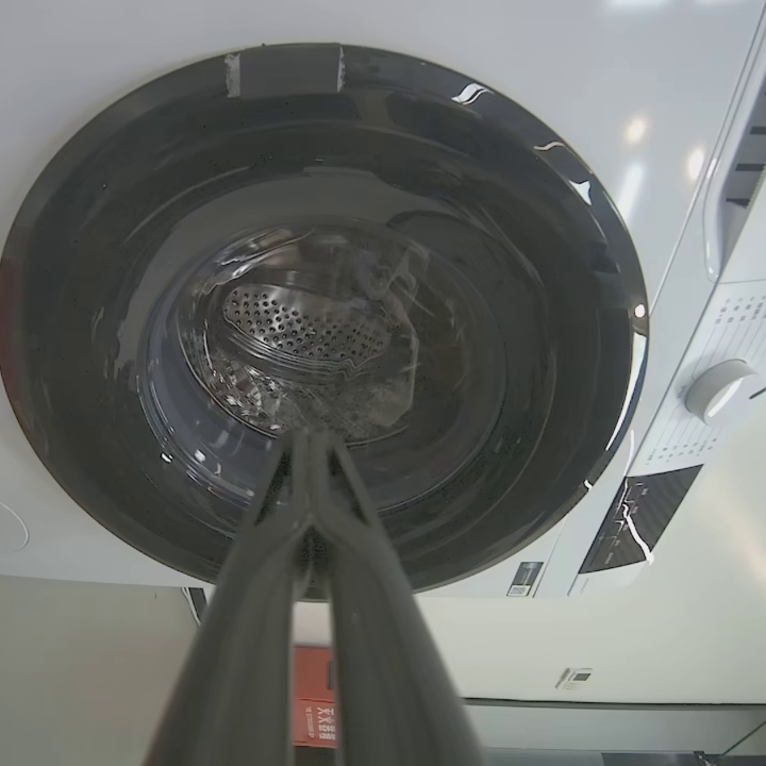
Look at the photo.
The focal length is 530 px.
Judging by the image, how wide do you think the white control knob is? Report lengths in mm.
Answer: 60
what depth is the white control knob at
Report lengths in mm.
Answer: 466
